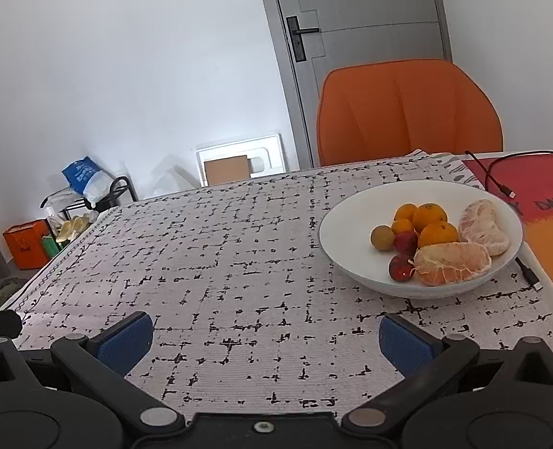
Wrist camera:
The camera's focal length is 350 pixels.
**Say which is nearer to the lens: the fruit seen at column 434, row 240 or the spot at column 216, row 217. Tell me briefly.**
Going with the fruit seen at column 434, row 240.

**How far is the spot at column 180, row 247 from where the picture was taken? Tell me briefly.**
Roughly 450 millimetres.

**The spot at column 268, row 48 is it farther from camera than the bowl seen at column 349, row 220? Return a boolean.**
True

